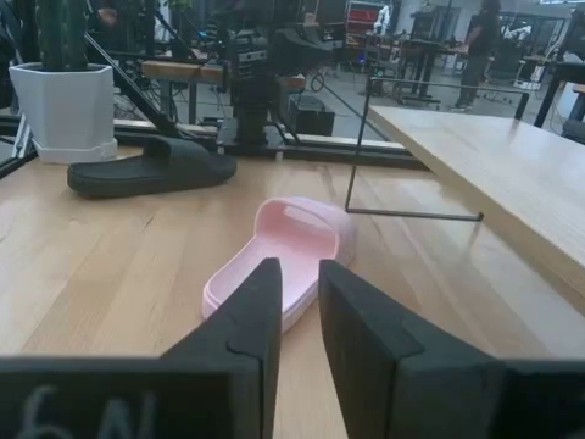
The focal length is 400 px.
> Answer this for the image: the spot at pixel column 512, row 282 closer to the camera than the spot at pixel column 485, row 178? (Y/N)
N
> Answer this for the image: the spot at pixel column 484, row 231 closer to the camera than the spot at pixel column 296, row 348? (Y/N)
N
> Answer this for the image: the spot at pixel column 568, row 71 closer to the camera than the spot at pixel column 250, row 312? (Y/N)
N
> Using depth, how far is the spot at pixel column 485, row 178 from the spot at pixel column 296, row 348? A rough figure will do.
185 mm
> dist the spot at pixel column 187, row 287 to the spot at pixel column 484, row 231? A rough figure will do.
401 mm
